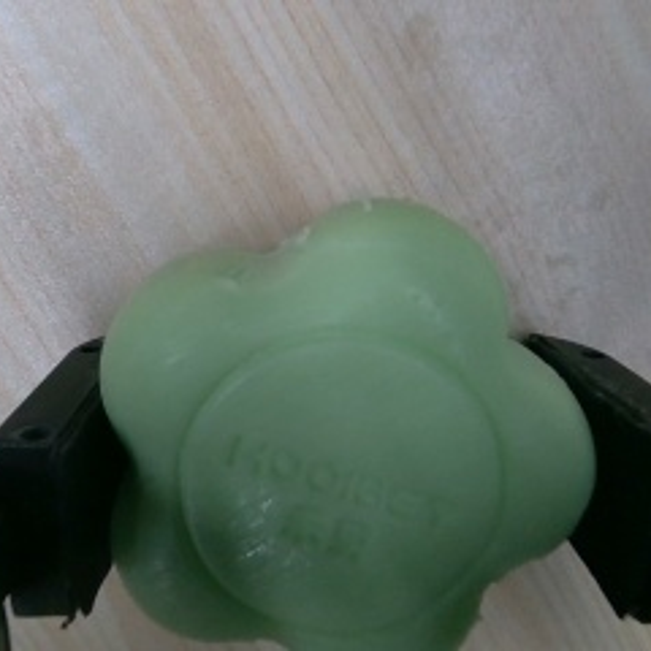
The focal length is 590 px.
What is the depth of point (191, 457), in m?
0.067
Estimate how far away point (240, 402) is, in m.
0.064
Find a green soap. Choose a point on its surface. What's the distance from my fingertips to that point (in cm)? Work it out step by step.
Where the fingertips would meet: at (319, 359), depth ≈ 11.2 cm
Green soap: at (356, 440), depth ≈ 6.3 cm
Forward = object depth - fingertip depth = 6.3 - 11.2 = -4.9 cm
Right of the fingertips ≈ 0.0 cm
Down from the fingertips ≈ 0.6 cm
Total distance = sqrt(forward^2 + right^2 + down^2) = sqrt((-4.9)^2 + 0.0^2 + 0.6^2) = 4.9 cm
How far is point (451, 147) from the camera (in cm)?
9.4
